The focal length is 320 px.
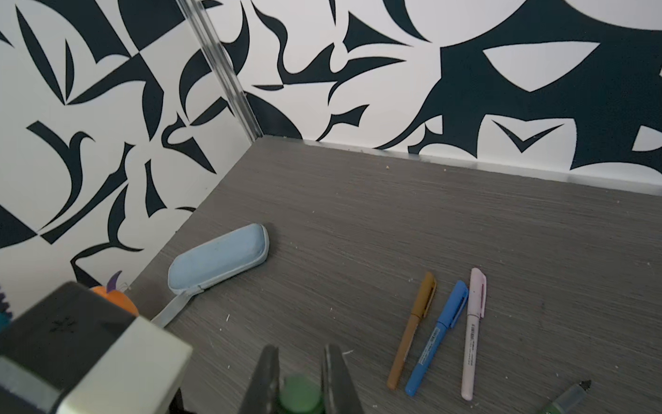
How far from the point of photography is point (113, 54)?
526mm

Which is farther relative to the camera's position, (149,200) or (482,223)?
(149,200)

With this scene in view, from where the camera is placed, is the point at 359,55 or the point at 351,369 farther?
the point at 359,55

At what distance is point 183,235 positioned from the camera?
0.638m

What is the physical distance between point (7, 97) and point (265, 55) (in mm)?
430

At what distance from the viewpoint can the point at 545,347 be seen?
1.187 feet

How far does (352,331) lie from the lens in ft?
1.399

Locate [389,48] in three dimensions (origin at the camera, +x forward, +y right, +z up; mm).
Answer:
(499, 91, 237)

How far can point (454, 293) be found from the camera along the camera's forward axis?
1.349ft

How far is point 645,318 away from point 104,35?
82.5 centimetres

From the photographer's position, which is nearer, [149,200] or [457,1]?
[457,1]

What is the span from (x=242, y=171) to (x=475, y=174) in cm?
48.6

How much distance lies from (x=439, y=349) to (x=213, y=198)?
523mm

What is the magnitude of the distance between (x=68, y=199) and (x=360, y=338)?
54.0 cm

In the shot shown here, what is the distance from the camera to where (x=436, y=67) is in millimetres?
484

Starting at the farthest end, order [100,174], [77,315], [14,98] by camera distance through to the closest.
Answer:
[100,174] > [14,98] > [77,315]

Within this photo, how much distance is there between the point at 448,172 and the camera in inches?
21.62

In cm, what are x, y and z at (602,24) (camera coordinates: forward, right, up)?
(36.3, 29.9, 18.9)

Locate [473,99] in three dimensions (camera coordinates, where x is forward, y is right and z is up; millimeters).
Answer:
(493, 216, 155)

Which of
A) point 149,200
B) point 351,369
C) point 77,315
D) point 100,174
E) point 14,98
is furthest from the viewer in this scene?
point 149,200

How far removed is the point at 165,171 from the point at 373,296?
50.9cm

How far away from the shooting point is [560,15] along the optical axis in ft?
1.226

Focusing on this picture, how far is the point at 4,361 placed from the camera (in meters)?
0.070
